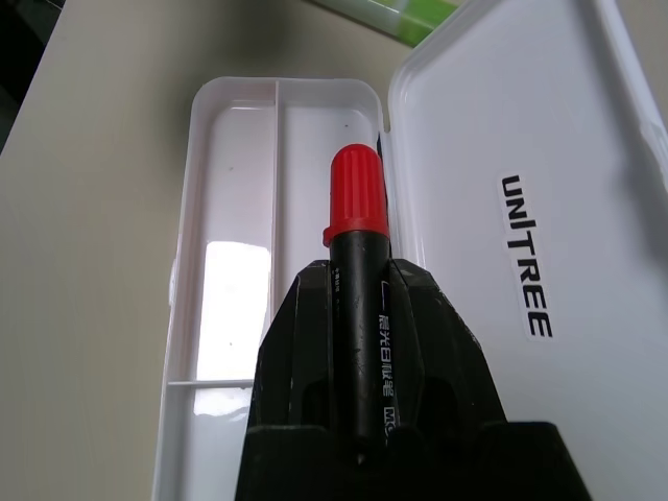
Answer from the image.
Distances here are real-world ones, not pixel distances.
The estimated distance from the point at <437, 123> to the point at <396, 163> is 2.3 cm.
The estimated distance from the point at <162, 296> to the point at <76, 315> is 3.4 cm.
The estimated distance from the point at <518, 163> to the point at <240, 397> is 12.7 cm.
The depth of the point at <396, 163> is 17.9 cm.
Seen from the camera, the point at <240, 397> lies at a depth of 15.3 cm.
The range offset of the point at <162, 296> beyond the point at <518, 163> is 3.5 cm.
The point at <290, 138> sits 19.2 cm from the camera.
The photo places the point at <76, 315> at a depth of 16.4 cm.
